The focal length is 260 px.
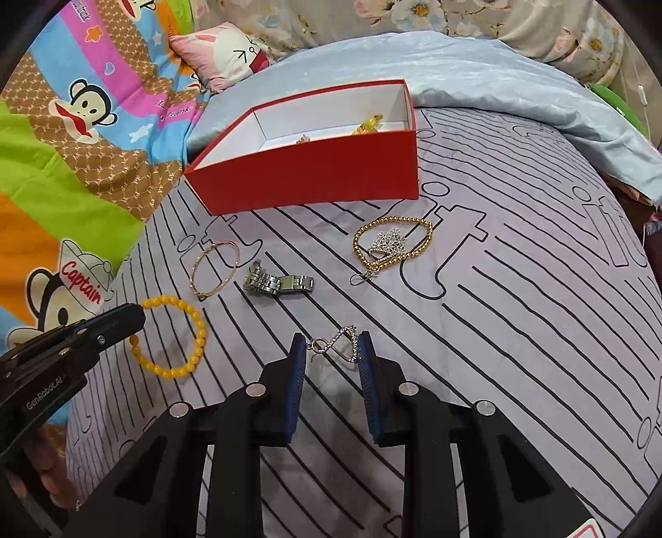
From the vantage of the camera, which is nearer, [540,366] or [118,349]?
[540,366]

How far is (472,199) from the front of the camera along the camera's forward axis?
0.626 ft

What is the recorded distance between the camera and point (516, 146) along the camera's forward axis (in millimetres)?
221

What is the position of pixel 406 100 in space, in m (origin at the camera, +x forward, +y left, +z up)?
(0.262, -0.095, 0.229)

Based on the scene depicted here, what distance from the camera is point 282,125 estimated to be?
33.4cm

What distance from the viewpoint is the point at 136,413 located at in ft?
0.51

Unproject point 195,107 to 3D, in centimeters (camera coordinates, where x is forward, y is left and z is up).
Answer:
(48.9, 35.6, 44.5)

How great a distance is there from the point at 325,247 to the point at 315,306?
0.166 feet

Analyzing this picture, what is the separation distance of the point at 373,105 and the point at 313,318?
0.29 metres

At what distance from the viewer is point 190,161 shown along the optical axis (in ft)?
1.44

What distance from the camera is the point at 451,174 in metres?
0.21

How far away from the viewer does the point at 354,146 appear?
173 millimetres

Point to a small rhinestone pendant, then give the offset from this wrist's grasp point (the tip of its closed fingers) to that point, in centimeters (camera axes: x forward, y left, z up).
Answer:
(341,344), offset (2.8, -0.5, -0.4)

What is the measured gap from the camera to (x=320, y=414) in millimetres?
135

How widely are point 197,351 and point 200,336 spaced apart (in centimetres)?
1.4

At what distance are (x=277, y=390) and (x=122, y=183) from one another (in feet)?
1.73

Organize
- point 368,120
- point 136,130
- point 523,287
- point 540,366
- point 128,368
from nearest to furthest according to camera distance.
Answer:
point 540,366
point 523,287
point 128,368
point 368,120
point 136,130

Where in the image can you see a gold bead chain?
[393, 244]
